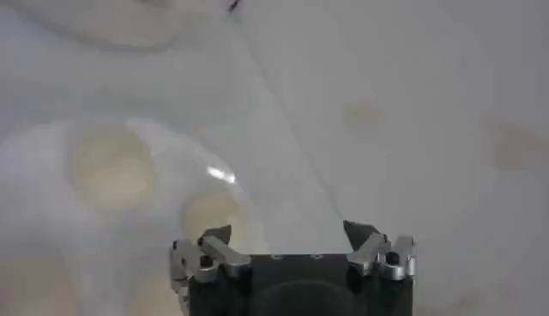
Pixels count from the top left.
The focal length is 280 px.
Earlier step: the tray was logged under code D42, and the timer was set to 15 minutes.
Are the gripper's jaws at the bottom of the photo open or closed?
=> Open
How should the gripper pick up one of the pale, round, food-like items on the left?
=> Gently, with a light grip
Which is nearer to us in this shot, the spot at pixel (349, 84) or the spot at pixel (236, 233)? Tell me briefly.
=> The spot at pixel (236, 233) is nearer the lens.
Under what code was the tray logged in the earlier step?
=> D42
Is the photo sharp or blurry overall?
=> Blurry and hazy
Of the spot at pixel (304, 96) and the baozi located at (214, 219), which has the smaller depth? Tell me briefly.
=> Going with the baozi located at (214, 219).
